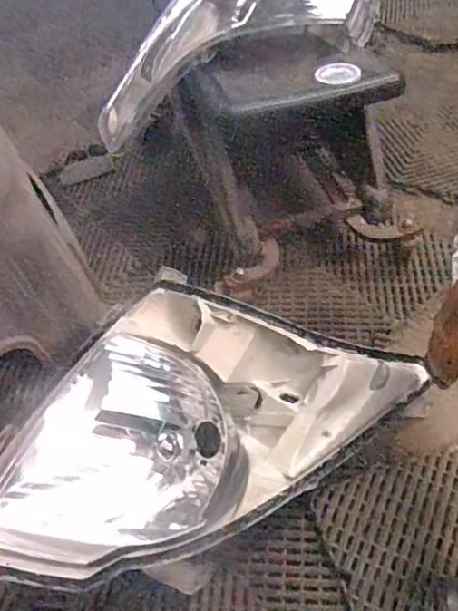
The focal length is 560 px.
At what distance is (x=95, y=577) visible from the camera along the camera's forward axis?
55.8 centimetres

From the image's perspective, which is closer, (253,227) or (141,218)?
(253,227)

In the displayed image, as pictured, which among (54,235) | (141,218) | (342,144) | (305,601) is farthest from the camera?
(141,218)

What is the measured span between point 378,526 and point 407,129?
754mm

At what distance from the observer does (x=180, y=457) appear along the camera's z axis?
61.2cm

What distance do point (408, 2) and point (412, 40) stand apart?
18.9 centimetres

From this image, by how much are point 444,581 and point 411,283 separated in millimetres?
433

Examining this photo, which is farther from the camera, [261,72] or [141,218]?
[141,218]

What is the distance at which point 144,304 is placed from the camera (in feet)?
2.11

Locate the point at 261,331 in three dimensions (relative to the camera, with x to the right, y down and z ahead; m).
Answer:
(0.037, 0.029, 0.623)

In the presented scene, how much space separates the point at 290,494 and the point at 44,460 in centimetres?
29.8

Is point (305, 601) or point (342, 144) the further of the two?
point (342, 144)

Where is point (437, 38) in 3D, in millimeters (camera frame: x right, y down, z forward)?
(497, -636, 1289)

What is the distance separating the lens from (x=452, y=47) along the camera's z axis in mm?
1260

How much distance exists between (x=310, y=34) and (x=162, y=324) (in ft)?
1.37

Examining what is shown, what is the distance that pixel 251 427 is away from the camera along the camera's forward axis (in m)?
0.64

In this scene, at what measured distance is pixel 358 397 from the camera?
2.040 feet

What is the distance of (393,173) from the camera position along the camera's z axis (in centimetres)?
99.7

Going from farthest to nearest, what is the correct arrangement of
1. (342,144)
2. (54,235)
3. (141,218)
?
(141,218), (342,144), (54,235)

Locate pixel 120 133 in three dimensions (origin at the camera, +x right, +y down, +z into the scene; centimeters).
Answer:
(-14.7, -23.4, 76.2)

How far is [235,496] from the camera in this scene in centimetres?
60.9

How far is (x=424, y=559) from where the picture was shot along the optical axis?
0.60 meters

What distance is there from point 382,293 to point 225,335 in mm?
342
